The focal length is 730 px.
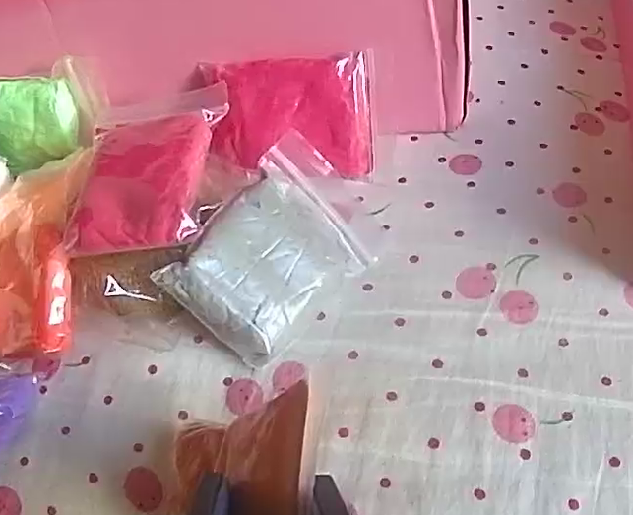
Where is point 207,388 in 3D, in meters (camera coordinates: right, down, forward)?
(-0.032, 0.039, 0.214)

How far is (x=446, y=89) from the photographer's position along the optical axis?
266 millimetres

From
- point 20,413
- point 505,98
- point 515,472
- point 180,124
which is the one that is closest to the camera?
point 515,472

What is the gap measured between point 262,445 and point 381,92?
0.17 m

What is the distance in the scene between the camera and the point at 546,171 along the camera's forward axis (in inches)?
10.20

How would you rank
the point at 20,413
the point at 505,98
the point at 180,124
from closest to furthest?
the point at 20,413 → the point at 180,124 → the point at 505,98

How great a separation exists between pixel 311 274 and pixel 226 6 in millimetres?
99

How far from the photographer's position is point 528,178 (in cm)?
25.7

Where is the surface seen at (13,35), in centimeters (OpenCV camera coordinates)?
(-11.4, -8.7, 25.5)

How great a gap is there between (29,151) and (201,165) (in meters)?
0.09

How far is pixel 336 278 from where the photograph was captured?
0.757 ft

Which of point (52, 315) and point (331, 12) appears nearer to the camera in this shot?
point (52, 315)

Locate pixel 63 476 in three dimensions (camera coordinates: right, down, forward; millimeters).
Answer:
(-74, 63, 198)

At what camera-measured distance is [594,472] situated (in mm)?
177

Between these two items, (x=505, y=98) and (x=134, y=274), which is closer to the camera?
(x=134, y=274)

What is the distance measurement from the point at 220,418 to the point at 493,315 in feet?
0.29

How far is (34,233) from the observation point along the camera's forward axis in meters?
0.22

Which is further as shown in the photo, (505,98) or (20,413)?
(505,98)

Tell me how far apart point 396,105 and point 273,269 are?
9.2cm

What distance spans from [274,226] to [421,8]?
93mm

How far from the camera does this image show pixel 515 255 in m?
0.23

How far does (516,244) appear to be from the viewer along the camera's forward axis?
0.24 metres

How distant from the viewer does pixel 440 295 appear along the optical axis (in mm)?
225
